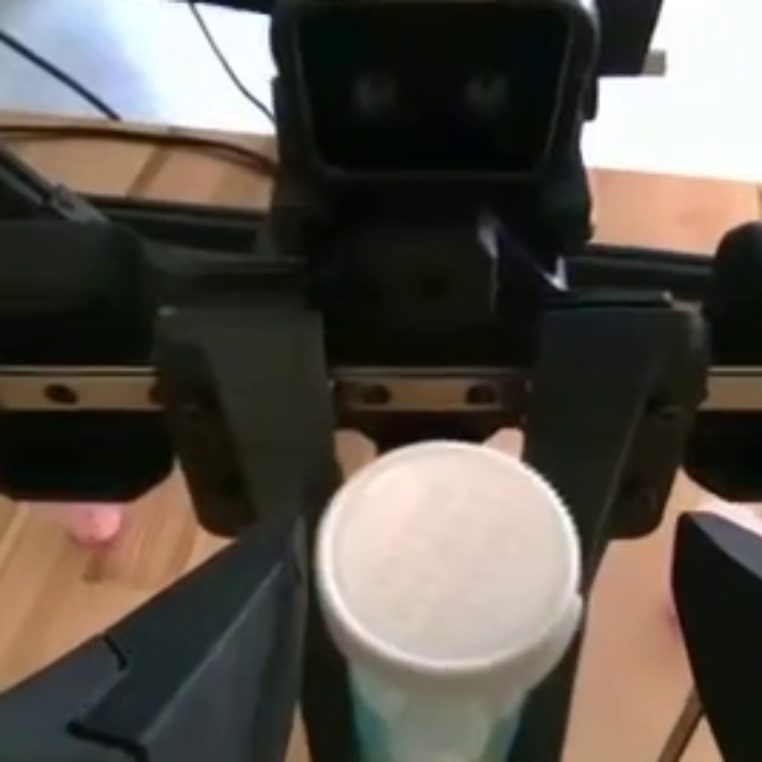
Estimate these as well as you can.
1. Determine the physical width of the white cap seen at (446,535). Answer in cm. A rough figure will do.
roughly 3 centimeters
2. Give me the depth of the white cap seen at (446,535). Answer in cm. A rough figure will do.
roughly 10 centimeters
